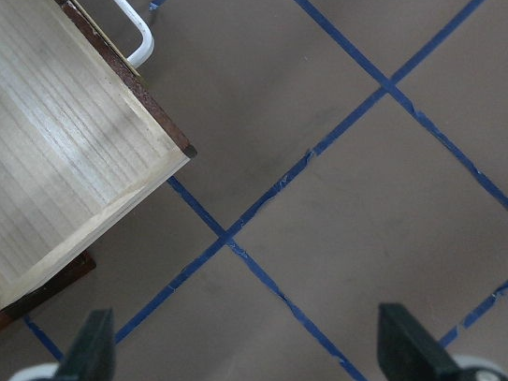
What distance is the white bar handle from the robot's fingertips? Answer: 242 mm.
